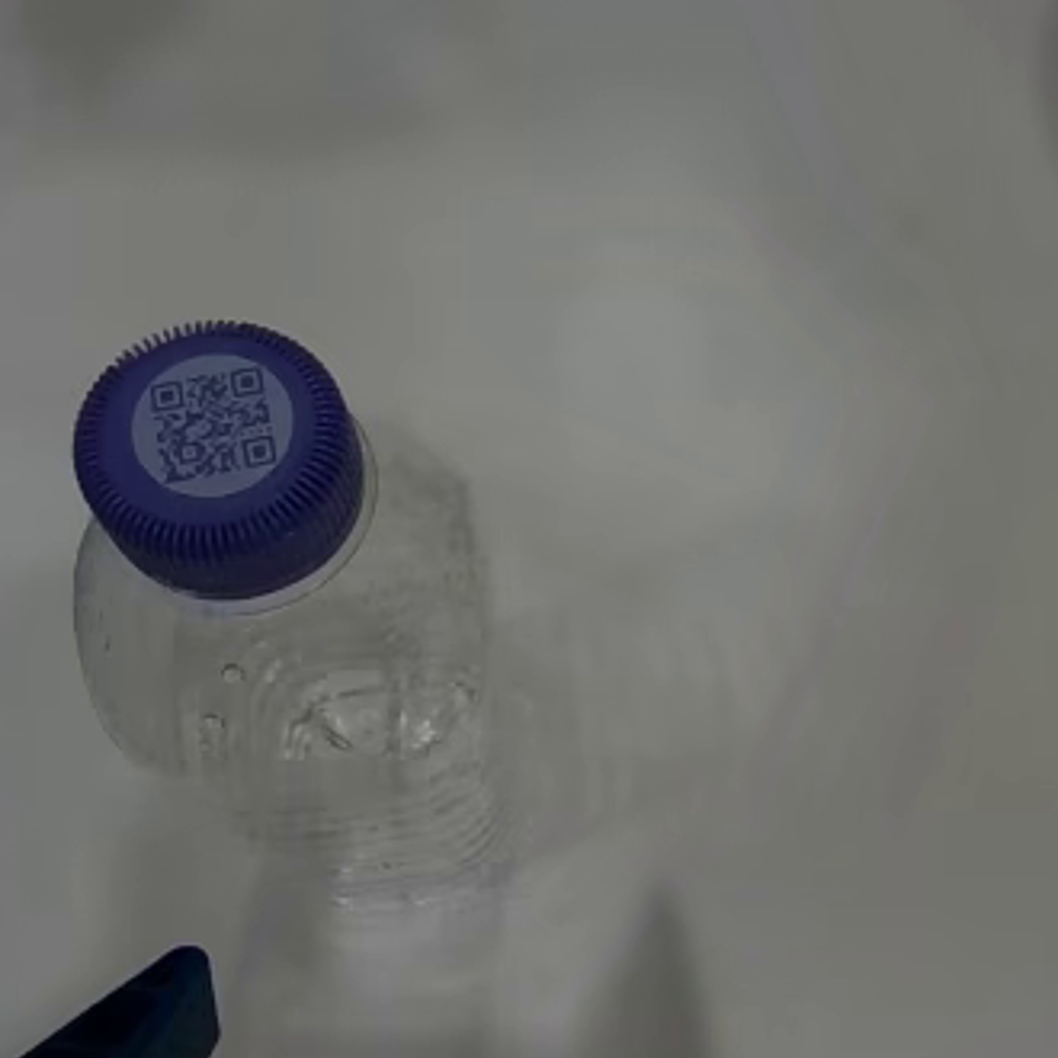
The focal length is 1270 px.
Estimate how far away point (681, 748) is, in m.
0.35
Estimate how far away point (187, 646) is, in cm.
16.1
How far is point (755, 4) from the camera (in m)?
0.45
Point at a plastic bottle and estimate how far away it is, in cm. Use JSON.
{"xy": [319, 629], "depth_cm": 16.4}
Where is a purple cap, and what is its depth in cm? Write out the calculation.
Location: (213, 460)
Opposite edges: (158, 336), (283, 586)
Span in pixels = √((283 − 158)² + (586 − 336)²) = 280 px
True span ≈ 3.2 cm
Depth = focal length × true span ÷ span in pixels = 1270 × 3.2 ÷ 280 = 14.5 cm
